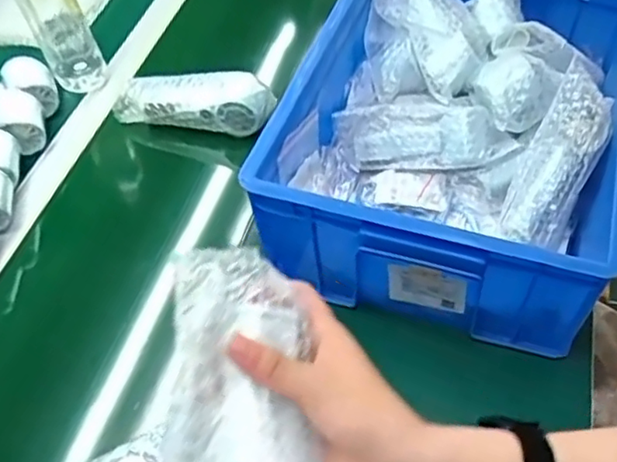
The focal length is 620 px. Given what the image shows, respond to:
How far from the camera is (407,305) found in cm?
64.5

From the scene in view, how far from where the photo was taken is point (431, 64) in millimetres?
749

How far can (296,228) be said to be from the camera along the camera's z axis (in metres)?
0.598

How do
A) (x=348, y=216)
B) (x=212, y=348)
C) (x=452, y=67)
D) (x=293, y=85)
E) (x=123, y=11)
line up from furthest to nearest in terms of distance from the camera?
(x=123, y=11) → (x=452, y=67) → (x=293, y=85) → (x=348, y=216) → (x=212, y=348)

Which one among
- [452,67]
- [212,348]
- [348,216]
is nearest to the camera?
[212,348]

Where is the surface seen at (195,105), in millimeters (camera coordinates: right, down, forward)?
(-137, -155, 841)

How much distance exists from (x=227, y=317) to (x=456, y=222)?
417 millimetres

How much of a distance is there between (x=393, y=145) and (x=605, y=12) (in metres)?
0.331

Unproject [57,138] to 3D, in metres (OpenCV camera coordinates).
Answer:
(-0.314, -0.114, 0.880)

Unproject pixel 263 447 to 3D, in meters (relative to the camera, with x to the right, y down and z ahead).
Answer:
(-0.021, 0.102, 0.290)

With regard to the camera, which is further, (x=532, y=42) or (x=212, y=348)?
(x=532, y=42)

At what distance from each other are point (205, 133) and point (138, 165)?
0.731ft

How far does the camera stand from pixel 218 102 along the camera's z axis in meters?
0.829

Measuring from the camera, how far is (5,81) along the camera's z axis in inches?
33.97

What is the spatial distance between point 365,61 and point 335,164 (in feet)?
0.458

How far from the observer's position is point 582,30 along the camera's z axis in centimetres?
78.8

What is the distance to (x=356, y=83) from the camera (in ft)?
2.565

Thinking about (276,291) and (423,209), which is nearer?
(276,291)

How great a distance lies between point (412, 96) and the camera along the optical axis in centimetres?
76.1

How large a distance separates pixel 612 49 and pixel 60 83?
0.726 m

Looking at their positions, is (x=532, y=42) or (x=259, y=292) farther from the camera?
(x=532, y=42)

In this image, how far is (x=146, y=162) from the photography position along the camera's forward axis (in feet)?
3.431

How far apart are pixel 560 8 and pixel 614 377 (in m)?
0.630
